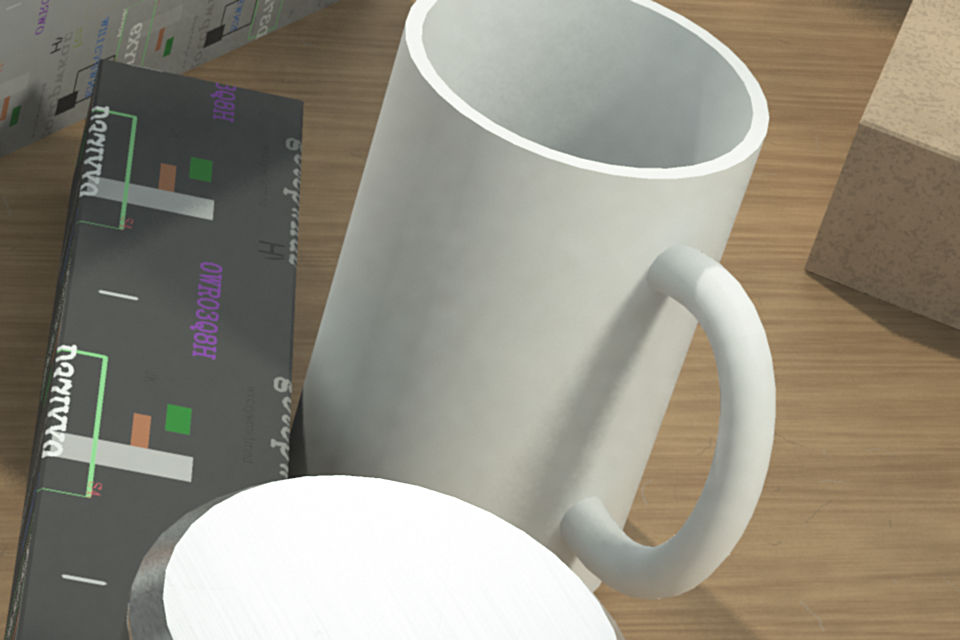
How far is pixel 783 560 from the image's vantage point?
680mm

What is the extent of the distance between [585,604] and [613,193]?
12.6cm

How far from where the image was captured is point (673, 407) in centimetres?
71.5

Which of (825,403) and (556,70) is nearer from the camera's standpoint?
(556,70)

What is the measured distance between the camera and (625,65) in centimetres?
63.9

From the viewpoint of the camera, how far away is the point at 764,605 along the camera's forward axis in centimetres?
66.6

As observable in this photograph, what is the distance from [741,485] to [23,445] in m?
0.149

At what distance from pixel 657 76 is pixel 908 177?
5.27 inches

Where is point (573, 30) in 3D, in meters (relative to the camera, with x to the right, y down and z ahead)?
(0.018, -0.056, 0.637)

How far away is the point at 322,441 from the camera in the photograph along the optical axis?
634 millimetres

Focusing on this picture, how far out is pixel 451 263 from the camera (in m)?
0.595

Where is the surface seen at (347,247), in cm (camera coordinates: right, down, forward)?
(-2.5, -1.4, 62.3)

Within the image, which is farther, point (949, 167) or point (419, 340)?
point (949, 167)

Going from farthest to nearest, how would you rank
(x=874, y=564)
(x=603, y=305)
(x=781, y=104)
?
(x=781, y=104), (x=874, y=564), (x=603, y=305)

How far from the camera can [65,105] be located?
2.416 ft

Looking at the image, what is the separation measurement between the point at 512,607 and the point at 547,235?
131 millimetres

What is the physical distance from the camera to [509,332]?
0.598 m

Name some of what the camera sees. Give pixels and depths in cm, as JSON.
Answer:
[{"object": "mug", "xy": [548, 280], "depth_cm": 59.1}]
